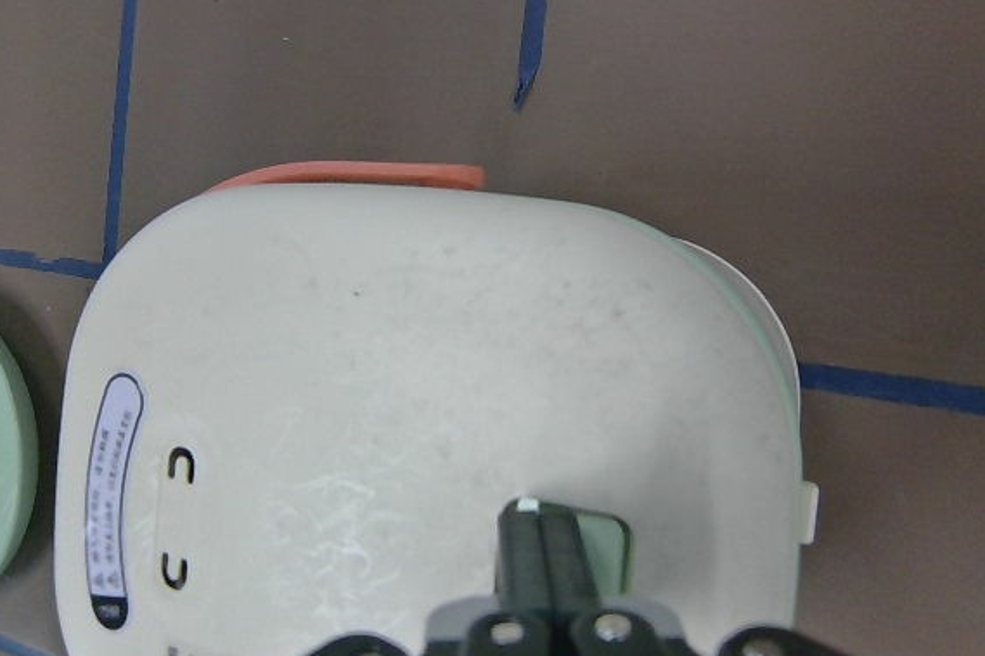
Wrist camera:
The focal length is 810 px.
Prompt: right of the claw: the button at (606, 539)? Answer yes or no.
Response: yes

